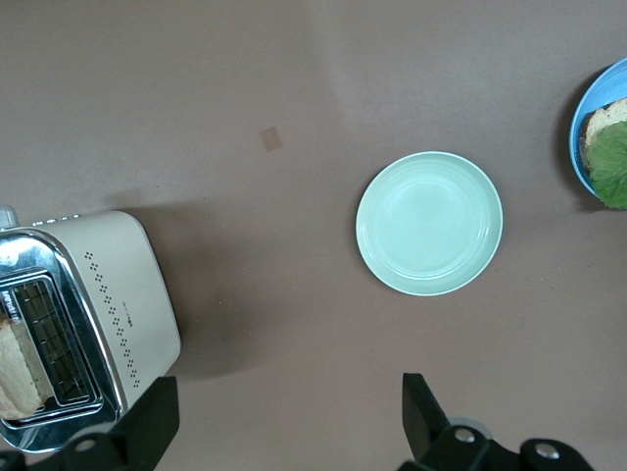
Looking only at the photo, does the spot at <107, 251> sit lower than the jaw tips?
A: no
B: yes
A: no

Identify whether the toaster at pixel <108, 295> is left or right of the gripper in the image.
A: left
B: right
A: left

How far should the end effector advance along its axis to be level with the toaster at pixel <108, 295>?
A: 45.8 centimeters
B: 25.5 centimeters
B: 25.5 centimeters

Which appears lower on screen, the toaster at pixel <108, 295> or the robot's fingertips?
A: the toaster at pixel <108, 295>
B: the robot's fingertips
B: the robot's fingertips

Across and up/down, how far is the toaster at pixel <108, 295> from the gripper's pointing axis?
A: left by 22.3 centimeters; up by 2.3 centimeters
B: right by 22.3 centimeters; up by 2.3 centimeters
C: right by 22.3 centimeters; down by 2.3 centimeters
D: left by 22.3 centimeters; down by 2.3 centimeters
D: left by 22.3 centimeters; down by 2.3 centimeters

